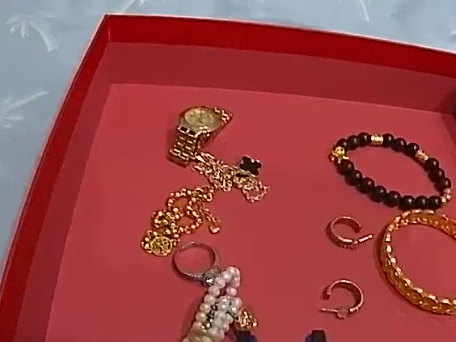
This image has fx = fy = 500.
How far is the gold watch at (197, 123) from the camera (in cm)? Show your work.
Actual size ≈ 3.5 cm
Endpoints: (169, 155), (213, 107)
Size in pixels = √((213 − 169)² + (155 − 107)²) = 65 px
Distance from the camera = focal length × actual size / size in pixels = 500 × 3.5 / 65 = 26.9 cm
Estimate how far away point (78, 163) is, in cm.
22.7
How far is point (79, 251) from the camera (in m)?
0.21
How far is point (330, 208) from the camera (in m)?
0.26
